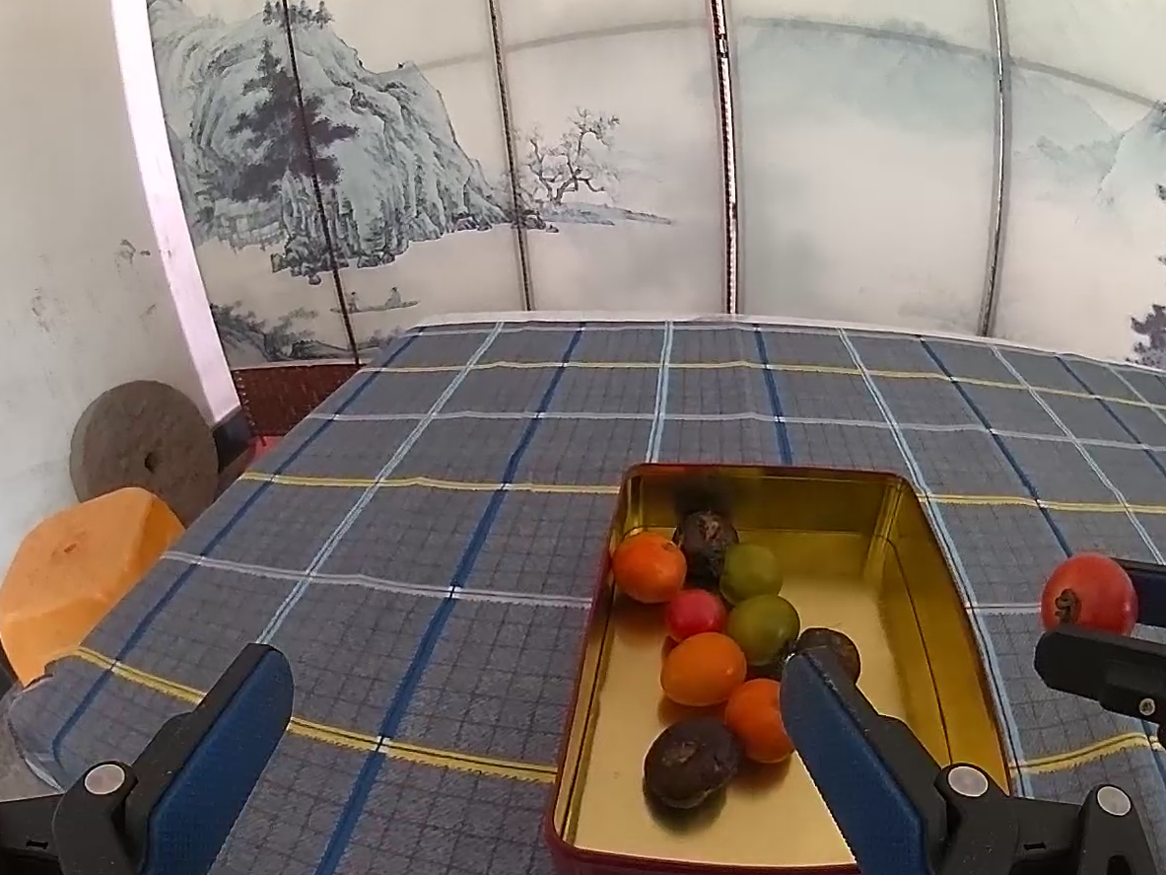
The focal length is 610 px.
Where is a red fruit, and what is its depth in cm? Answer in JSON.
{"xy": [692, 611], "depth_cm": 28.1}
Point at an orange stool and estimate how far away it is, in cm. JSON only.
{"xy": [90, 553], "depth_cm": 68.7}
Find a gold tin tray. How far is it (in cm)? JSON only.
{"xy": [867, 571], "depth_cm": 32.0}
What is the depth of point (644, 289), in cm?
110.7
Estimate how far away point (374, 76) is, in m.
1.086
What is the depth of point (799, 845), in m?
0.196
